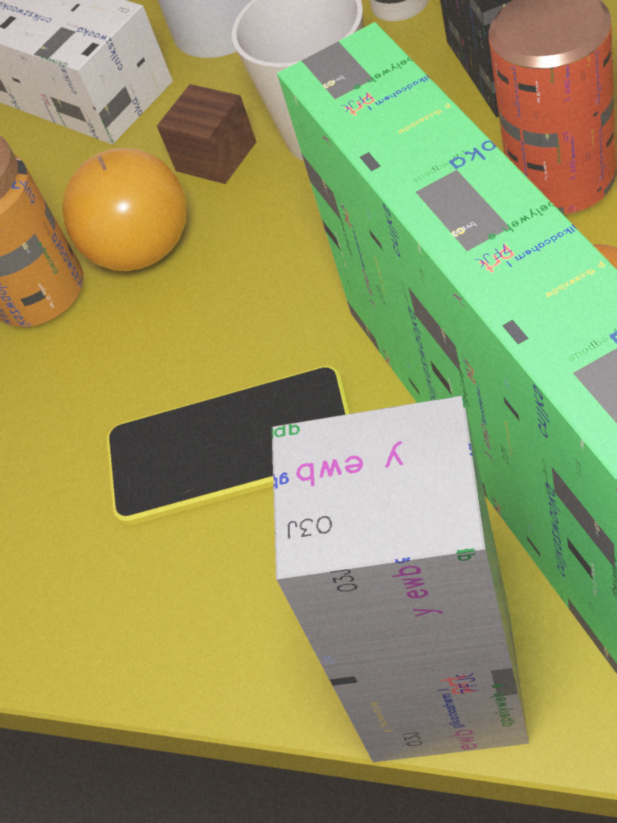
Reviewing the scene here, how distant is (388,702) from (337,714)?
0.269ft

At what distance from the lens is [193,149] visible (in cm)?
82.6

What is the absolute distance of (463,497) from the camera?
43.9 centimetres

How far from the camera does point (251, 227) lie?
2.662 feet

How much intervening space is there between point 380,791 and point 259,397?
2.105 ft

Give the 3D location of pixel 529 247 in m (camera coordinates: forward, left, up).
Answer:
(0.503, -0.089, 0.066)

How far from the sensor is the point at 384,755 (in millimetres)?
581

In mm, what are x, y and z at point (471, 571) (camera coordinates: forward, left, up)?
(438, -57, -56)

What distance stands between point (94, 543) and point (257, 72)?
305mm

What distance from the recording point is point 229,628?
647 millimetres

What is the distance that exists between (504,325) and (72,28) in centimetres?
50.5

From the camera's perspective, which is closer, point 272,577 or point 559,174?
point 272,577

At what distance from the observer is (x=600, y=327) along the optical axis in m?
0.47

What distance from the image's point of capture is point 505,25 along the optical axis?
683 mm

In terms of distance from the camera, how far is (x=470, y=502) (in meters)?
0.44

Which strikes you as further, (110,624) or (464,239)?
(110,624)
